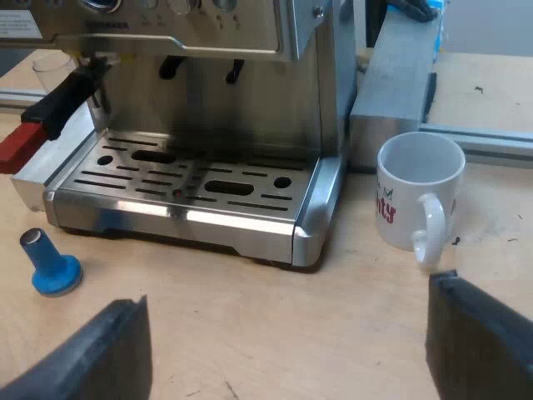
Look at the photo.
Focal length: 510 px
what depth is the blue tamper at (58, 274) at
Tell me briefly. 53.8cm or so.
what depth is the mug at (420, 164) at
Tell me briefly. 53.7cm or so.
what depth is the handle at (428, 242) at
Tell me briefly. 46.5cm or so.
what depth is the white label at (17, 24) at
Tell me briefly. 43.9cm or so.
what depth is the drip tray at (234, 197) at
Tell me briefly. 53.8cm or so.
